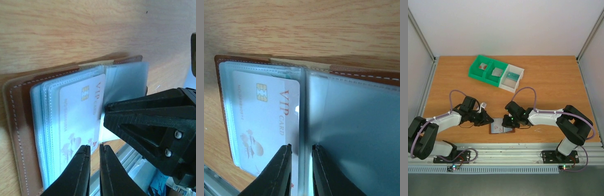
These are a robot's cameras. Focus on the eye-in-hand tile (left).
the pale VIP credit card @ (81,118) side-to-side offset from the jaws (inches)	left 0.5
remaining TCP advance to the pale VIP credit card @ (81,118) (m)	0.041
